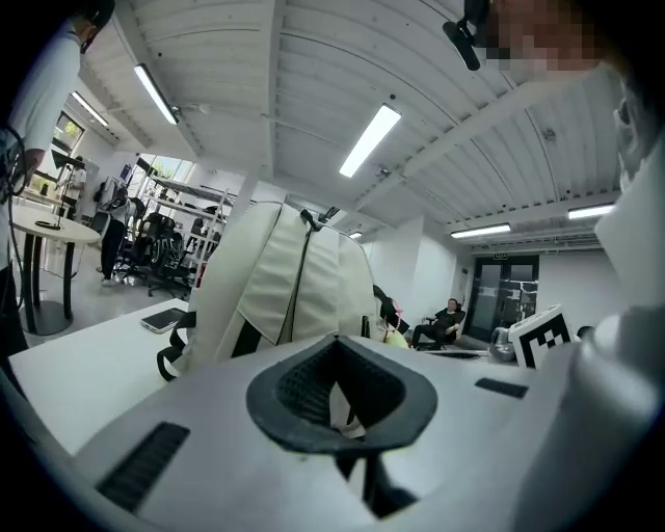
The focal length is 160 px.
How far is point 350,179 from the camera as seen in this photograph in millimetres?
2877

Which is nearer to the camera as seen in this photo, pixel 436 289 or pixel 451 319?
pixel 451 319

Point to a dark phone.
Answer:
[162, 319]

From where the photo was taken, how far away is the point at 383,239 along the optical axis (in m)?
4.302

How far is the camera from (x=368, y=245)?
4.906m

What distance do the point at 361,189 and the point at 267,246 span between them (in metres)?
3.328

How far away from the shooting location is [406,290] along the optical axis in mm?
3146

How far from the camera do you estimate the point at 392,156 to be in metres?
1.974

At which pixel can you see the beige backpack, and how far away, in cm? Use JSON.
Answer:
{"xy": [282, 280], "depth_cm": 22.1}

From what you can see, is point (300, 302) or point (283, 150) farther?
point (283, 150)

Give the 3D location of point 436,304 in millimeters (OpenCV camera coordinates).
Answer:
(2438, 1057, 3281)

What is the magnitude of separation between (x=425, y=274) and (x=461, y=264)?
1.669 m

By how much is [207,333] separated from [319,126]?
251.9 cm

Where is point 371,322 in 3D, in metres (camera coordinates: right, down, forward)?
(0.064, 0.108, 0.258)

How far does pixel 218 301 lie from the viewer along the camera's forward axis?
182mm

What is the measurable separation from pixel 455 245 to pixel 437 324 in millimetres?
2291

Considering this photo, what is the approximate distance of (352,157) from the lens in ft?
5.662

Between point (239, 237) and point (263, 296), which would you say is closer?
point (263, 296)

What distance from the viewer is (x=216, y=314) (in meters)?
0.176
